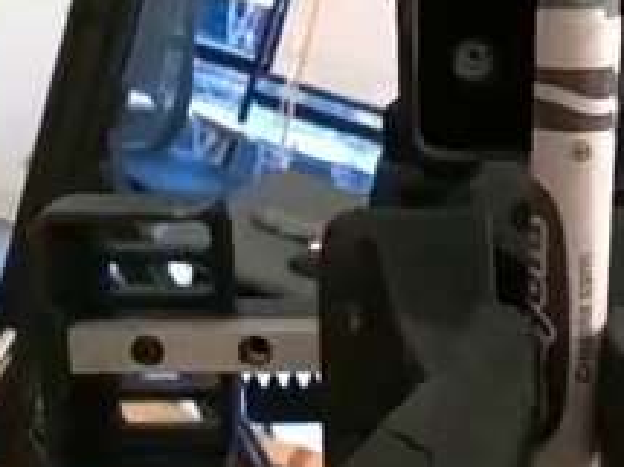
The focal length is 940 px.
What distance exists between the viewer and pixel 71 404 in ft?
0.640

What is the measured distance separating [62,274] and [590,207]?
0.121 meters

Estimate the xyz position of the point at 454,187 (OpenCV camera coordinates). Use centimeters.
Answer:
(3.2, -1.0, 21.0)

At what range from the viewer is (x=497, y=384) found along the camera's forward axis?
0.082 meters

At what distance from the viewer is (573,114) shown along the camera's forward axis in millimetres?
93

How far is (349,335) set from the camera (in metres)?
0.168

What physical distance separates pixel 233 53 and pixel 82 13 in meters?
3.062

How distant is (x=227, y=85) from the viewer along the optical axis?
3662 millimetres

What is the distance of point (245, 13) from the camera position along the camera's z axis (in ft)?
11.885

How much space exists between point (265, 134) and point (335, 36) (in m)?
0.458

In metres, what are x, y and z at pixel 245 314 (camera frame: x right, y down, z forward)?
(-0.012, 0.016, 0.191)

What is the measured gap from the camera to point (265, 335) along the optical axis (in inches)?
7.22

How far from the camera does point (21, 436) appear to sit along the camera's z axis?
0.721 meters

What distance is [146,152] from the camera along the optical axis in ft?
10.328

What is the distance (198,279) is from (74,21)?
1.609ft

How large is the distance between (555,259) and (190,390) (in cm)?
11.6

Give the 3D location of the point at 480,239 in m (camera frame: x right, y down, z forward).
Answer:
(0.030, 0.001, 0.165)

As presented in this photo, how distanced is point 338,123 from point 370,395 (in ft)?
11.234
